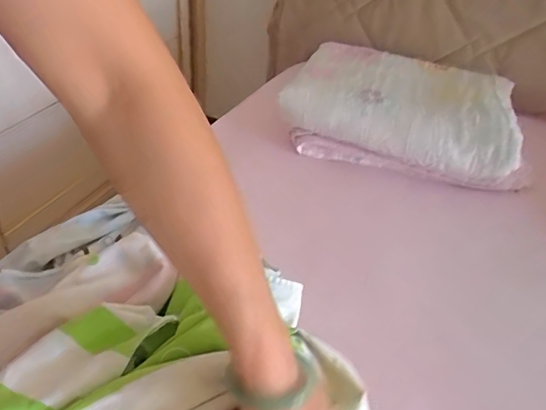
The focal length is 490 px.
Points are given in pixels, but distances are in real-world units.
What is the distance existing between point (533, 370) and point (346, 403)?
255 mm

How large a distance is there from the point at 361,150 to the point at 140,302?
0.468 metres

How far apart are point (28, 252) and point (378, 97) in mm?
570

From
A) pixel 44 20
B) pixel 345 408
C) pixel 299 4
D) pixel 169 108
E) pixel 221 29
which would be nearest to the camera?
pixel 44 20

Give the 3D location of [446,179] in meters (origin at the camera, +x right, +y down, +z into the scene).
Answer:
(0.296, -0.043, 0.832)

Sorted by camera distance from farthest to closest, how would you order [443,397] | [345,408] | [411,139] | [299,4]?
[299,4] > [411,139] > [443,397] > [345,408]

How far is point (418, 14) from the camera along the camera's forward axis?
1001 mm

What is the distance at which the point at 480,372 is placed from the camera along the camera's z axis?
562mm

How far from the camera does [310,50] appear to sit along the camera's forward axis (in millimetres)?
1160

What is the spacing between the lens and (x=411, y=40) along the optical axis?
3.456ft

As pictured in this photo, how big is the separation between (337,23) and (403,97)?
39.1cm

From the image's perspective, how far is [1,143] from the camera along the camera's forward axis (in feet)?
3.129

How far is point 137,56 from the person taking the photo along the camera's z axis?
28.5 centimetres

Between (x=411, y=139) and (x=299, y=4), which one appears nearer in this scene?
(x=411, y=139)

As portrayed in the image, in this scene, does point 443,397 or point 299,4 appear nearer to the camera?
point 443,397

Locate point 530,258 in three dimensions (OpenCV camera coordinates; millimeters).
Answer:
(359, 74, 678)

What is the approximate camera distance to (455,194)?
32.11 inches

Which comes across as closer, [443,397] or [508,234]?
[443,397]

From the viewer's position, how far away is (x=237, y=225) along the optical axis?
1.077ft

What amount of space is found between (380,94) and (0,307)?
0.627 m

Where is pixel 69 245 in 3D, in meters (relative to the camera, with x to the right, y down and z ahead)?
(-0.259, 0.052, 0.634)

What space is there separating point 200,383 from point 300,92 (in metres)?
0.566

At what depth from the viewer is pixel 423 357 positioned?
0.580 metres
